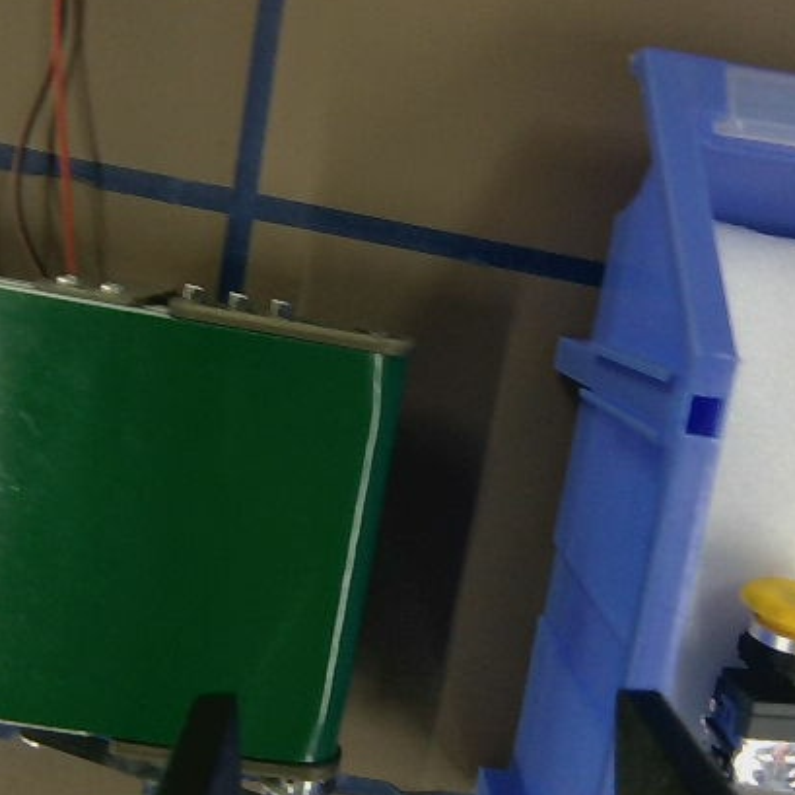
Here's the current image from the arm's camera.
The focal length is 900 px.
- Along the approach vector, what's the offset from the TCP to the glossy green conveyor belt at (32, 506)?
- 0.14 m
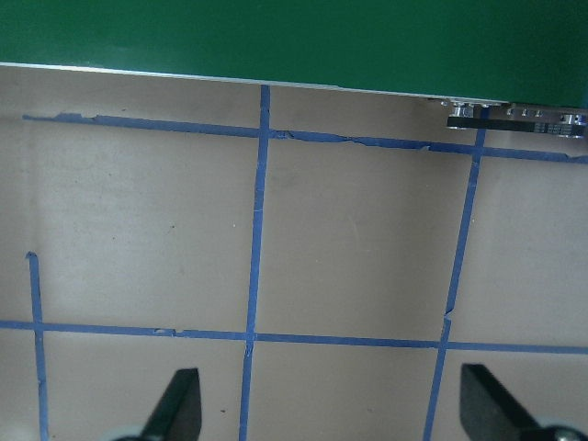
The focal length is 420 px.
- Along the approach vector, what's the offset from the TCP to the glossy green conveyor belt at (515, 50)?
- 0.24 m
